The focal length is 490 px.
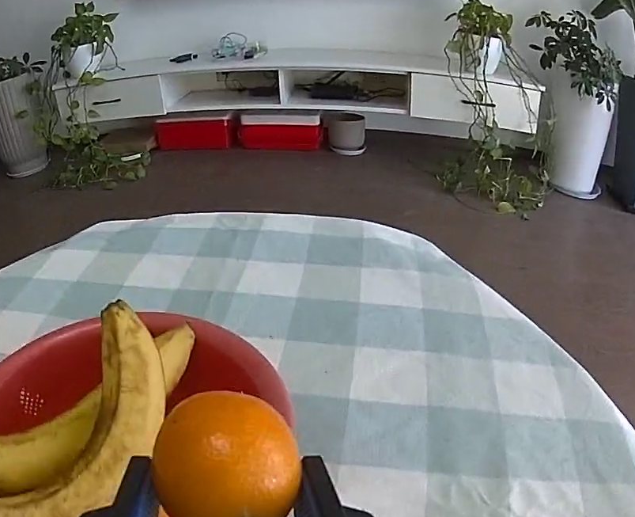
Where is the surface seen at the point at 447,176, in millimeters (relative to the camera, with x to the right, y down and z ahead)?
(521, -331, 1866)

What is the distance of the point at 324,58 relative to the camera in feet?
6.137

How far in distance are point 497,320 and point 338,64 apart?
160.1 centimetres

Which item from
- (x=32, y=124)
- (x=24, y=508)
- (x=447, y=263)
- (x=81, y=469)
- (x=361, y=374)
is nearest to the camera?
(x=24, y=508)

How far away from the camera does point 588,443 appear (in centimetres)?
28.1

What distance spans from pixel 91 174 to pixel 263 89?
0.833 meters

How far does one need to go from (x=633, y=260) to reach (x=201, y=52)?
1.946 m

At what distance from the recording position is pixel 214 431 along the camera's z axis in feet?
0.324

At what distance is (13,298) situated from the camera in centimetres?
39.8

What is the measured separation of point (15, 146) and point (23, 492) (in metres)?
2.260

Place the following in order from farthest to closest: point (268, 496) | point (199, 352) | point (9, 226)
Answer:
1. point (9, 226)
2. point (199, 352)
3. point (268, 496)

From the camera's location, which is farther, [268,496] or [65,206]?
[65,206]

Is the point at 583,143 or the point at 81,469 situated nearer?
the point at 81,469

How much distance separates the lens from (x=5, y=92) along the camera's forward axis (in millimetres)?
1782

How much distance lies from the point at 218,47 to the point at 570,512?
217.8cm

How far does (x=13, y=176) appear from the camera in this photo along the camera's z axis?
6.746 feet

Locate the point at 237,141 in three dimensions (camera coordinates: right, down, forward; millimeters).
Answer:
(-343, -537, 2142)

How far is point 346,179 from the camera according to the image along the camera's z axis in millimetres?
1840

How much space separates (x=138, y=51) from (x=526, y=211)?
1.786m

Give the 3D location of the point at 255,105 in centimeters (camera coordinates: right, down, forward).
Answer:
(-23.2, -63.0, 191.1)

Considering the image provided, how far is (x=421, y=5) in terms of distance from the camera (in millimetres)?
1868

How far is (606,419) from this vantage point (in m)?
0.301

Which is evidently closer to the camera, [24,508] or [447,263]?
[24,508]
